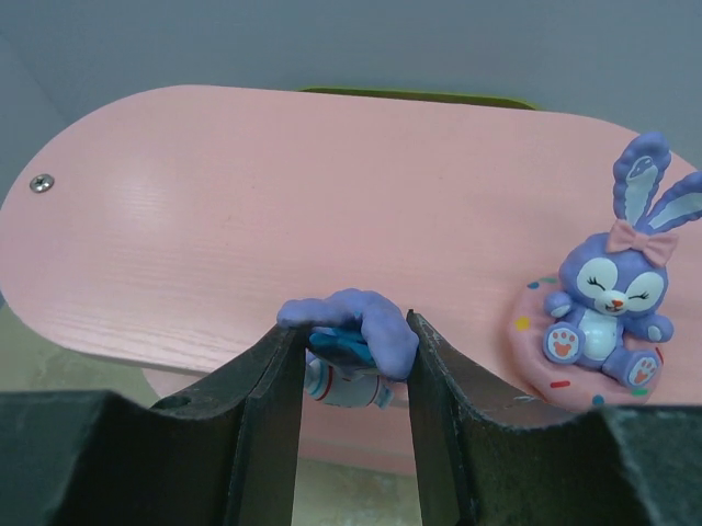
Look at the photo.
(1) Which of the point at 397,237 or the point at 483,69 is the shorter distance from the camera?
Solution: the point at 397,237
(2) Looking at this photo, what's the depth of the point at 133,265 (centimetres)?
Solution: 21.5 cm
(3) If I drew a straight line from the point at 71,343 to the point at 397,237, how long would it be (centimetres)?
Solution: 16.1 cm
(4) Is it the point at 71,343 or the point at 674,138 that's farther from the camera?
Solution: the point at 674,138
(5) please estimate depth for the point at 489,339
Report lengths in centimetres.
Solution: 19.1 cm
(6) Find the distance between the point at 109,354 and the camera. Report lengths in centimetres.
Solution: 19.4 cm
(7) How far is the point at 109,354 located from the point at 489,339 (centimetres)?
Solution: 17.1 cm
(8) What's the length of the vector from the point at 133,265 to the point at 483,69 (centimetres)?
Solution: 48.3 cm
